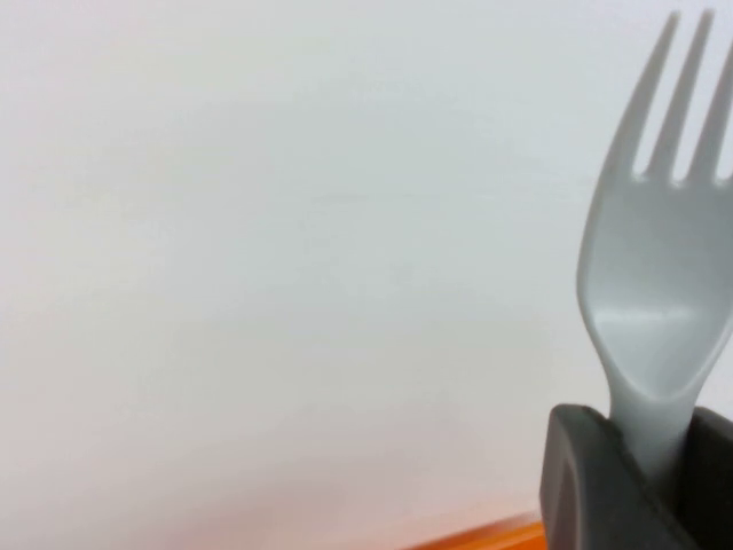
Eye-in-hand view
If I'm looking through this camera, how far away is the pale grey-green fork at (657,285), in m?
Depth: 0.128 m.
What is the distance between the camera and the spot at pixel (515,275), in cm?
The camera is 24.8 cm from the spot at pixel (515,275).
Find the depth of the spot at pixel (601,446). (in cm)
It's 9.4 cm away.
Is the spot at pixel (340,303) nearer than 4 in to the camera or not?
no
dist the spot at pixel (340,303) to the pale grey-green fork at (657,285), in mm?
Best guess: 118 mm.
